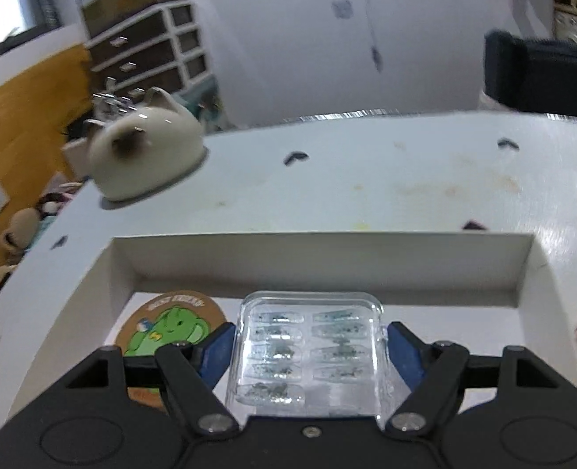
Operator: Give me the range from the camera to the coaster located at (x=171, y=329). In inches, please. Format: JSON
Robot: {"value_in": 9}
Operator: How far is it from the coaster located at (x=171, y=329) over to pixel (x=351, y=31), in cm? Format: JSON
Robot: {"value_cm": 98}
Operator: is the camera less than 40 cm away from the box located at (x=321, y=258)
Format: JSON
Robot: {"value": true}
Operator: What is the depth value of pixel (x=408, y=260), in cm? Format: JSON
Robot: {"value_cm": 19}
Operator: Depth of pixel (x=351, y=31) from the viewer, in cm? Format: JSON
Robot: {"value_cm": 86}
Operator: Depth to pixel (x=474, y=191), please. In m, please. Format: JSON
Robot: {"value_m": 0.27}
